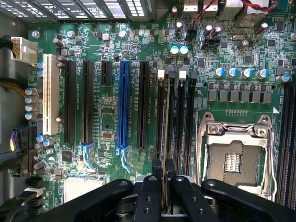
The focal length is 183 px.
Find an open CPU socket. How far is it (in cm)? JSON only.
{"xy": [233, 159], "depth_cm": 18.5}
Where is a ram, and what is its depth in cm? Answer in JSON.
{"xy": [166, 115], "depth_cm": 18.6}
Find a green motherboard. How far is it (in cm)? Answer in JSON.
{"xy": [107, 120], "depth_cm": 20.0}
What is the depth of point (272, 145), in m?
0.179
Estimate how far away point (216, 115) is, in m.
0.186
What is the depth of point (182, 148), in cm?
19.0
